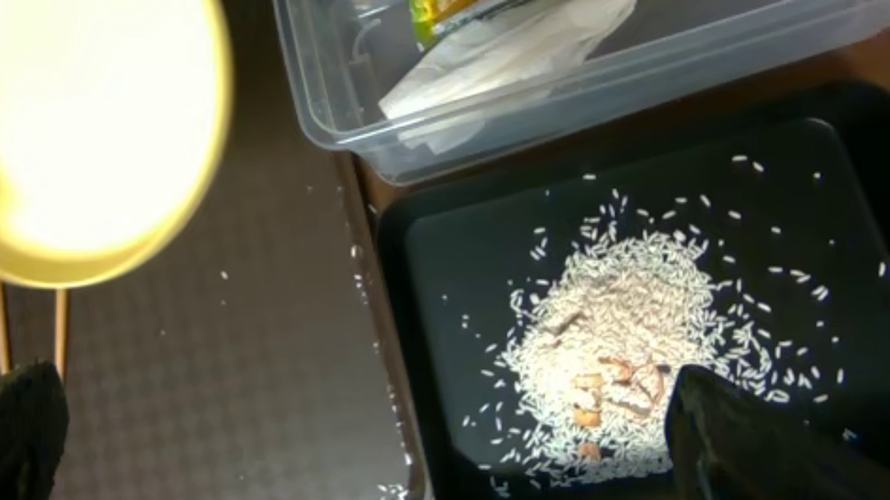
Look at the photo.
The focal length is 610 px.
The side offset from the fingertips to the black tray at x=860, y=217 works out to 26.6 cm to the right.
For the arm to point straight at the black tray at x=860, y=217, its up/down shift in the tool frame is 7.4 cm down.
